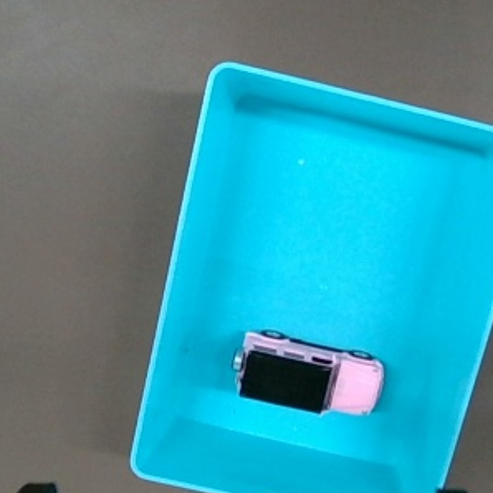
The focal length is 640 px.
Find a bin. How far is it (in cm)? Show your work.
Pixel: (186, 255)
Edges: (169, 266), (487, 340)
Apparent size = √((487 - 169)² + (340 - 266)²) = 326 px
True size ≈ 24.0 cm
Distance from the camera = focal length × true size / apparent size = 640 × 24.0 / 326 = 47.1 cm
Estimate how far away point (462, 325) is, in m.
0.508
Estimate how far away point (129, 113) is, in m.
0.547
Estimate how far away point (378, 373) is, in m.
0.552
